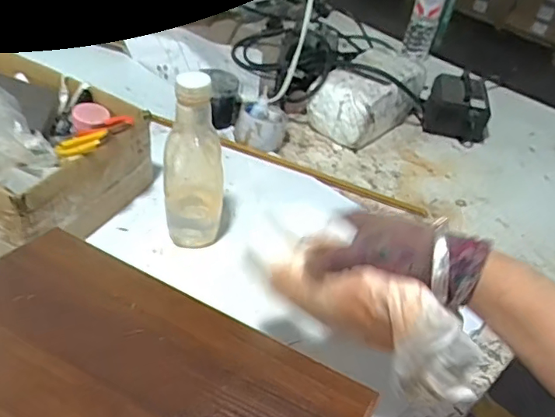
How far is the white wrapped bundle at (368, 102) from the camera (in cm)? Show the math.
Edge pixels: (399, 53), (333, 142)
Real span ≈ 22.1 cm
Span in the image = √((399 - 333)² + (142 - 53)²) = 111 px
Focal length ≈ 510 px
Distance from the camera = focal length × real span / span in the image = 510 × 22.1 / 111 = 101.5 cm
